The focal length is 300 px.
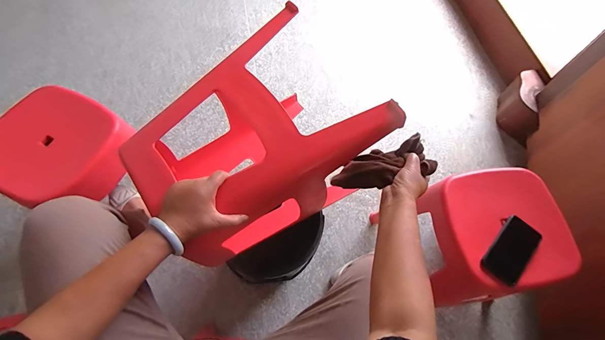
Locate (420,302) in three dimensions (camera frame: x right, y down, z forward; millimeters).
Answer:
(148, 166, 380)

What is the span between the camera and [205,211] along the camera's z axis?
0.491 meters

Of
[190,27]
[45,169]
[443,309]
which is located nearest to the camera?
[45,169]

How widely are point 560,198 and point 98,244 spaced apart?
4.309 ft

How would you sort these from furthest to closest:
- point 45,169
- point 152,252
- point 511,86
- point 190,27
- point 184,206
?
point 190,27, point 511,86, point 45,169, point 184,206, point 152,252

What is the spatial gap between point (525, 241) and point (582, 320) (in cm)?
40.5

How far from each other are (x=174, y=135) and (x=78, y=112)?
575 mm

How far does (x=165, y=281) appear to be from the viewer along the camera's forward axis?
3.435 ft

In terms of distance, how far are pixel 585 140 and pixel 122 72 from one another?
185.8 centimetres

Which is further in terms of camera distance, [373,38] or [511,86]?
[373,38]

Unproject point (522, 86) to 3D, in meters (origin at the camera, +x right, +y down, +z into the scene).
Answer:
(0.959, -0.367, 1.326)

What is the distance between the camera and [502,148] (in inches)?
55.45

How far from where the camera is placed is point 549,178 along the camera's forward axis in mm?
1088

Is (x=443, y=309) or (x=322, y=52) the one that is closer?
(x=443, y=309)

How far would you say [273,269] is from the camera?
821mm

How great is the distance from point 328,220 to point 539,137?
89.7 cm

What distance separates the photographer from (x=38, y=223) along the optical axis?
44.3cm

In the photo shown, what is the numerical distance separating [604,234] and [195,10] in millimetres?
1936

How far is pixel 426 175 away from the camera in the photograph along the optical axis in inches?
22.46

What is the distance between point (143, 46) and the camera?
5.109ft

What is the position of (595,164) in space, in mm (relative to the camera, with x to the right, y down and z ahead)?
(900, -18, 934)

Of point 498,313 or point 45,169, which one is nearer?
point 45,169

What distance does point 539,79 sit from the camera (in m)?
1.319
